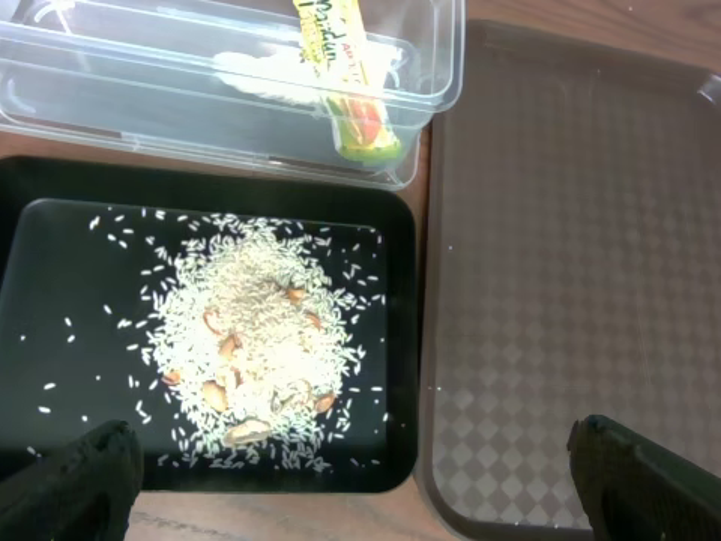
[INFO] camera-nearest of the spot at [344, 465] and the spot at [666, 340]: The spot at [344, 465].
[INFO] farther item, the spot at [619, 110] vs the spot at [141, 338]: The spot at [619, 110].
[INFO] the spot at [126, 278] depth value: 31.4cm.
[INFO] the spot at [238, 453] distance from lens: 29.4cm.
